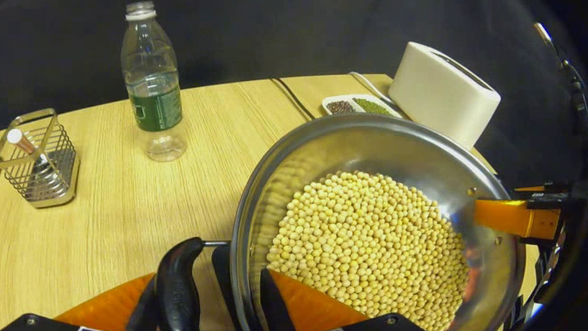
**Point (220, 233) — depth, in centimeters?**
21.6 cm

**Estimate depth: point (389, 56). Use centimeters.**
64.3 cm

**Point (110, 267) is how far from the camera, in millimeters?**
158 mm

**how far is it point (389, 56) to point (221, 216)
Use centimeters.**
68.1 cm

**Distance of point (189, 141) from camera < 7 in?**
no

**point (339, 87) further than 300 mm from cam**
yes

